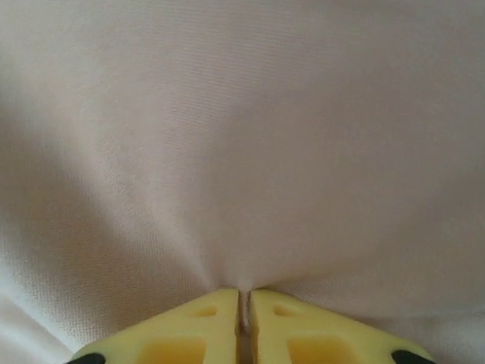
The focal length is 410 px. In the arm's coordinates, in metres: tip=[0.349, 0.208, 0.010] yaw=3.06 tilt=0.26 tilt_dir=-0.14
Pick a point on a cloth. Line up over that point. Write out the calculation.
Cloth: at (177, 105)
Where the gripper would land: (246, 310)
Gap right in the image ~ -0.011 m
Gap up in the image ~ 0.049 m
Image right, in the arm's axes = (cos(yaw), sin(yaw)) = (cos(3.06), sin(3.06)) = (-0.997, 0.082)
Image up, in the arm's axes = (-sin(yaw), cos(yaw)) = (-0.082, -0.997)
Move = gap right * image right + gap up * image up = -0.011 * (-0.997, 0.082) + 0.049 * (-0.082, -0.997) = (0.007, -0.050) m
Goal = tip + move = (0.349, 0.208) + (0.007, -0.050) = (0.356, 0.158) m
Length of the move = sqrt(0.007**2 + (-0.050)**2) = 0.050 m
Lined up before moving (within 0.02 m)? 0.050 >= 0.02, so no
